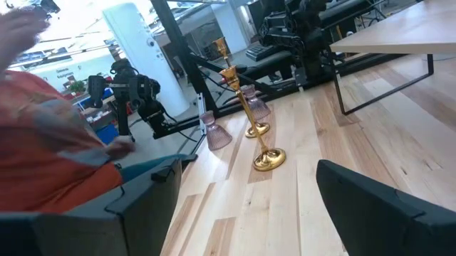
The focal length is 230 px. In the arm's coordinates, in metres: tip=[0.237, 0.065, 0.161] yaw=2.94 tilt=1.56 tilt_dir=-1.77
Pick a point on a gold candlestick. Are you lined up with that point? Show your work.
Gold candlestick: at (268, 161)
Where the gripper would land if lowered straight down: below the picture
Error right in the picture: about -0.007 m
Error up in the picture: about 0.295 m
Picture right, in the arm's axes = (cos(yaw), sin(yaw)) = (cos(2.94), sin(2.94)) = (-0.980, 0.200)
Picture up, in the arm's axes = (-sin(yaw), cos(yaw)) = (-0.200, -0.980)
Move = error right * picture right + error up * picture up = -0.007 * (-0.980, 0.200) + 0.295 * (-0.200, -0.980) = (-0.052, -0.290) m
Target = tip + move = (0.237, 0.065) + (-0.052, -0.290) = (0.185, -0.225) m
Distance to move = sqrt((-0.052)^2 + (-0.290)^2) = 0.295 m
Lined up (within 0.02 m)? 0.295 >= 0.02, so no
